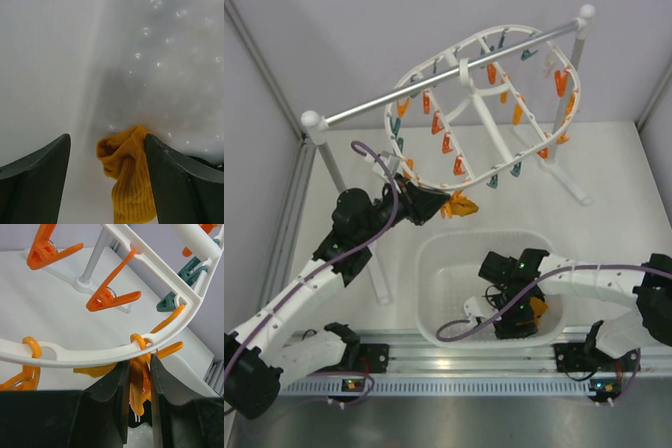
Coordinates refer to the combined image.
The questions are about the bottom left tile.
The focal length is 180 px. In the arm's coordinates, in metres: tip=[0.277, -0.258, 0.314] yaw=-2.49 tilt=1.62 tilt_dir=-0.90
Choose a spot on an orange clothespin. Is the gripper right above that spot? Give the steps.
Orange clothespin: at (138, 384)
Going straight down, the gripper lands at: (139, 359)
Error right in the picture ≈ 0.001 m
Error up in the picture ≈ -0.021 m
Picture right, in the arm's axes = (cos(yaw), sin(yaw)) = (cos(-2.49), sin(-2.49)) = (-0.795, -0.606)
Picture up, in the arm's axes = (-sin(yaw), cos(yaw)) = (0.606, -0.795)
Move = error right * picture right + error up * picture up = 0.001 * (-0.795, -0.606) + (-0.021) * (0.606, -0.795) = (-0.014, 0.016) m
Target = tip + move = (0.277, -0.258) + (-0.014, 0.016) = (0.263, -0.242) m
Length of the move = sqrt((-0.014)^2 + 0.016^2) = 0.021 m
Lined up (within 0.02 m)? 0.021 >= 0.02, so no
